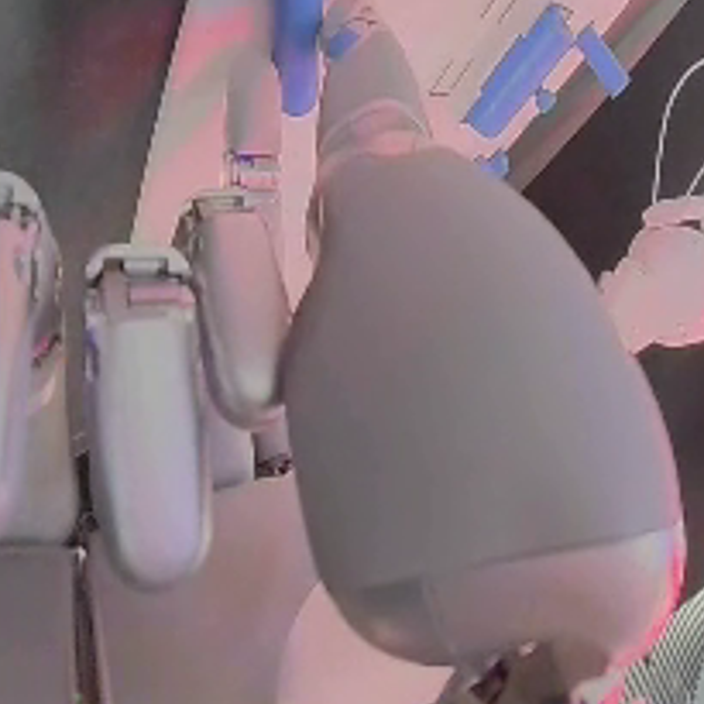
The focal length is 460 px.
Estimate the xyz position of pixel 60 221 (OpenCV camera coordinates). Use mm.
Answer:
(-91, -28, 125)

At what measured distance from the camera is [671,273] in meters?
0.359

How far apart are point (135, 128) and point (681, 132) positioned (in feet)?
2.656

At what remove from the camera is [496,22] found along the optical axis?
16.3 cm

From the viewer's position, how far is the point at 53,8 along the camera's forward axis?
0.070m

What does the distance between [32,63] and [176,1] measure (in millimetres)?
36

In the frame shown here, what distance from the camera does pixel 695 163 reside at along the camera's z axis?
61.7 cm

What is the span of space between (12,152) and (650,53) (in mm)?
840

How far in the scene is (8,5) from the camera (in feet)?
0.205

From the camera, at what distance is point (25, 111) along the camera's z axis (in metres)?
0.085

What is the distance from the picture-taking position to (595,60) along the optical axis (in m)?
0.256

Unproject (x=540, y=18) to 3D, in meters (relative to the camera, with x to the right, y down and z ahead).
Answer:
(0.087, -0.113, 0.172)

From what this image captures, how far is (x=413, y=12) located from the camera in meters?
0.140

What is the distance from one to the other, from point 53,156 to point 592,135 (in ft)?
2.721

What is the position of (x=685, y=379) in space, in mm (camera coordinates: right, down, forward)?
(750, 92, 921)

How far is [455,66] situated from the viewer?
0.591ft
